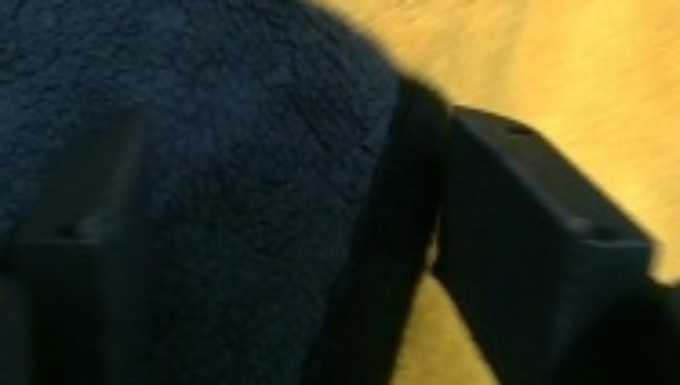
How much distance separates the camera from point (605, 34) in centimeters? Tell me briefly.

18.9 cm or so.

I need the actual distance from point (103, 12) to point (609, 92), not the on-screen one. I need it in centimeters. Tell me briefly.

About 11.9 cm.

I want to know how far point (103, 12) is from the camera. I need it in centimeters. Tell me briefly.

11.0 cm, roughly.

